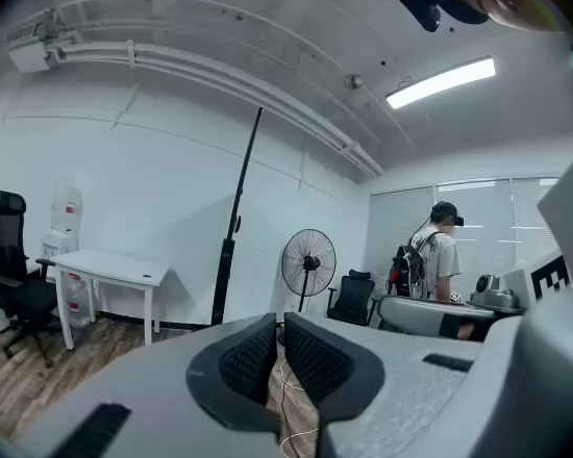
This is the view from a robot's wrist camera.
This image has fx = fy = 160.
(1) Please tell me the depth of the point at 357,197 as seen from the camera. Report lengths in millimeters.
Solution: The range from the camera to the point at 357,197 is 3060 millimeters.
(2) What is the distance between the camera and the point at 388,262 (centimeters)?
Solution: The depth of the point at 388,262 is 231.3 centimeters.
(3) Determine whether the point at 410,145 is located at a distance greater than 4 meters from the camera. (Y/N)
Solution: N.
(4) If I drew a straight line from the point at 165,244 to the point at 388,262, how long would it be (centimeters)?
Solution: The real-world distance between the point at 165,244 and the point at 388,262 is approximately 311.7 centimeters.
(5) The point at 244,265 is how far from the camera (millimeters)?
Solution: The point at 244,265 is at a depth of 1853 millimeters.
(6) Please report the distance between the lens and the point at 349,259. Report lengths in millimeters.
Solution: In camera coordinates, the point at 349,259 has a depth of 2864 millimeters.
